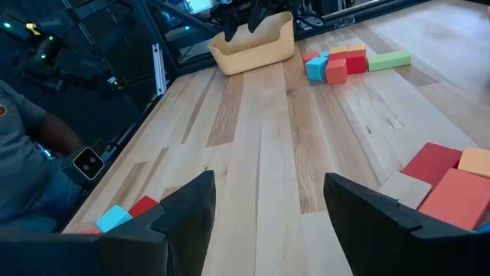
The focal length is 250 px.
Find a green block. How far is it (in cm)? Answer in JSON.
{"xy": [387, 60], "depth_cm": 40.3}
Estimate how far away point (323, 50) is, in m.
0.56
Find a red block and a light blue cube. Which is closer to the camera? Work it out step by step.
Red block: pixel (436, 158), depth ≈ 22.4 cm
Light blue cube: pixel (317, 64), depth ≈ 43.4 cm
Compare the depths: 22.4 < 43.4
Closer to the camera: red block
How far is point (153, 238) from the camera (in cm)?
5.4
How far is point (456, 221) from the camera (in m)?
0.16
